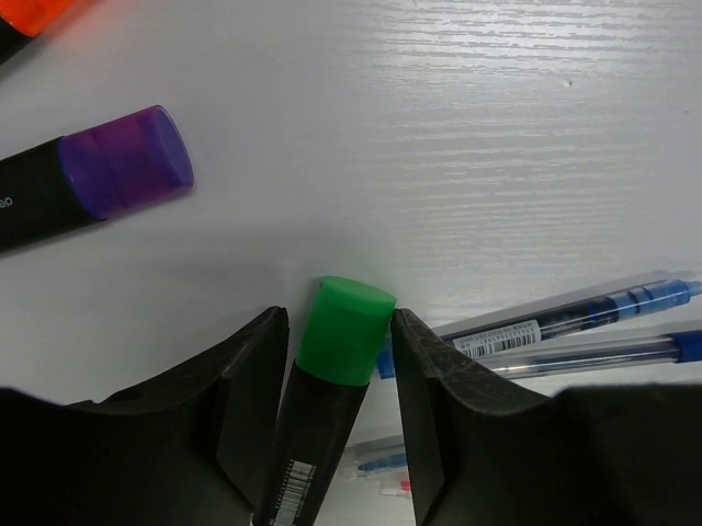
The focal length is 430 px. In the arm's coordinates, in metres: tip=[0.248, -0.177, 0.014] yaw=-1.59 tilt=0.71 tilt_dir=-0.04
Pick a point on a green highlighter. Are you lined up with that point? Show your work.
Green highlighter: pixel (342, 329)
Going straight down, the gripper lands at: (337, 315)
Gap right in the image ≈ 0.002 m
Gap up in the image ≈ -0.001 m
Image right, in the arm's axes = (cos(yaw), sin(yaw)) = (cos(-1.59), sin(-1.59)) = (-0.019, -1.000)
Image up, in the arm's axes = (-sin(yaw), cos(yaw)) = (1.000, -0.019)
Move = gap right × image right + gap up × image up = 0.002 × (-0.019, -1.000) + (-0.001) × (1.000, -0.019) = (-0.001, -0.002) m
Target = tip + move = (0.248, -0.177) + (-0.001, -0.002) = (0.247, -0.179) m
Distance to move = √((-0.001)² + (-0.002)²) = 0.002 m
Lined up (within 0.02 m)? 0.002 < 0.02, so yes
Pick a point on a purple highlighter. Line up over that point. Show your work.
Purple highlighter: pixel (110, 175)
Going straight down, the gripper lands at: (337, 315)
Gap right in the image ≈ -0.066 m
Gap up in the image ≈ 0.048 m
Image right, in the arm's axes = (cos(yaw), sin(yaw)) = (cos(-1.59), sin(-1.59)) = (-0.019, -1.000)
Image up, in the arm's axes = (-sin(yaw), cos(yaw)) = (1.000, -0.019)
Move = gap right × image right + gap up × image up = -0.066 × (-0.019, -1.000) + 0.048 × (1.000, -0.019) = (0.049, 0.065) m
Target = tip + move = (0.248, -0.177) + (0.049, 0.065) = (0.297, -0.112) m
Distance to move = √(0.049² + 0.065²) = 0.081 m
Lined up already (within 0.02 m)? 0.081 ≥ 0.02, so no
